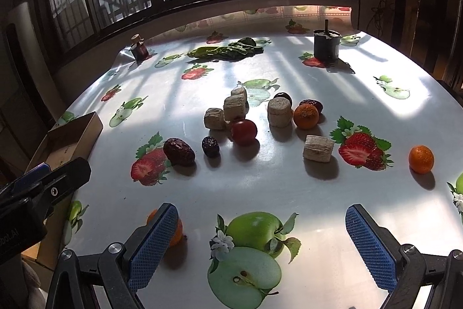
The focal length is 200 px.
Q1. If the arm swaps the places of the red tomato at <243, 130> and the orange at <421, 157>, which way does the orange at <421, 157> travel in the image, left or right?
A1. left

Q2. Coming at the orange at <421, 157> from the same side as the red tomato at <243, 130>: is that the right or left in the camera image?
A2. left

